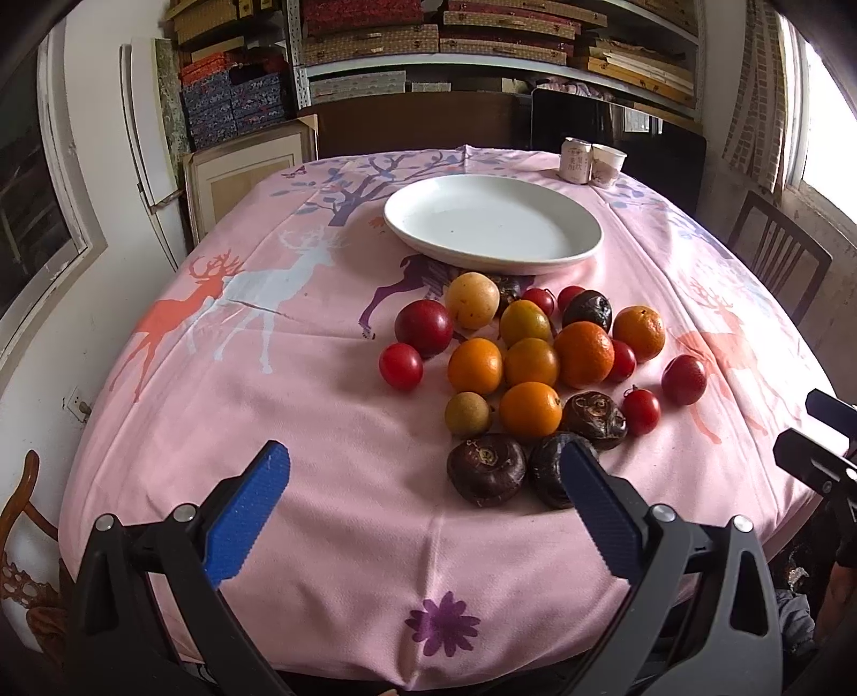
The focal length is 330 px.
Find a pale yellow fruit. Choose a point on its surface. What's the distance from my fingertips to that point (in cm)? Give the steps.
Where the fingertips would meet: at (423, 438), depth: about 13.1 cm
Pale yellow fruit: at (471, 300), depth: about 23.8 cm
Forward = object depth - fingertip depth = 23.8 - 13.1 = 10.7 cm
Right of the fingertips: about 3.5 cm
Down from the fingertips: about -7.3 cm
Straight-line distance = sqrt(forward^2 + right^2 + down^2) = sqrt(10.7^2 + 3.5^2 + (-7.3)^2) = 13.4 cm
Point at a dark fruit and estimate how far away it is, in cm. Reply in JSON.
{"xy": [486, 469], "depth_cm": 15.8}
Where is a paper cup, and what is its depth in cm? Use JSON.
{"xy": [608, 160], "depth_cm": 49.0}
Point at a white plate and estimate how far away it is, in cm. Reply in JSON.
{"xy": [465, 221], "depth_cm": 38.3}
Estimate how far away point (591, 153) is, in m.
0.504
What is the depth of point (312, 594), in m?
0.120
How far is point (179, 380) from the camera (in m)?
0.219
